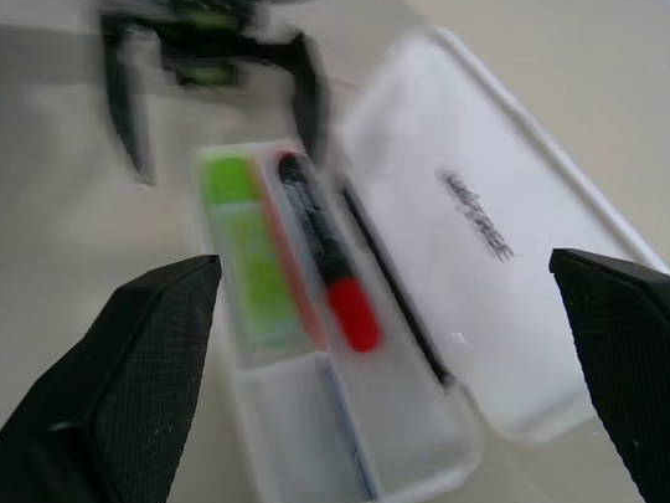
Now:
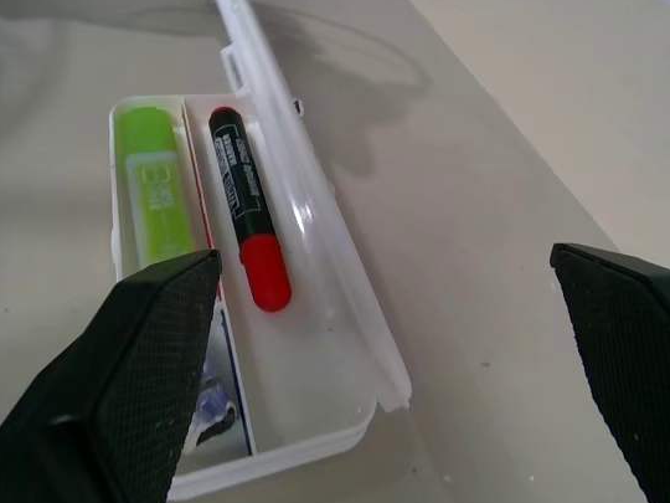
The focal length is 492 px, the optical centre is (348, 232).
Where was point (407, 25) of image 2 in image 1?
hidden
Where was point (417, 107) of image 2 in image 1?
hidden
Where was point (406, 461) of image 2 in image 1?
[509, 494]
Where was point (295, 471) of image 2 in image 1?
out of view
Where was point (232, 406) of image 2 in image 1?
[346, 452]
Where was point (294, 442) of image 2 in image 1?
[407, 483]
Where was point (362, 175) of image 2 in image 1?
hidden
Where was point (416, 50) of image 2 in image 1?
hidden
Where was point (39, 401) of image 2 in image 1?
on the gripper
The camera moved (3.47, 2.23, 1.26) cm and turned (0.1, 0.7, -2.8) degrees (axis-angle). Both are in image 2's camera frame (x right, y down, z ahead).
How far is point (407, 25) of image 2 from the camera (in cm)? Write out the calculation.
Match in image 1: hidden, so can't triangulate
Depth ≈ 40.0 cm
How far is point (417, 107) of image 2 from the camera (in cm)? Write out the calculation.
Match in image 1: hidden, so can't triangulate
Depth ≈ 33.1 cm
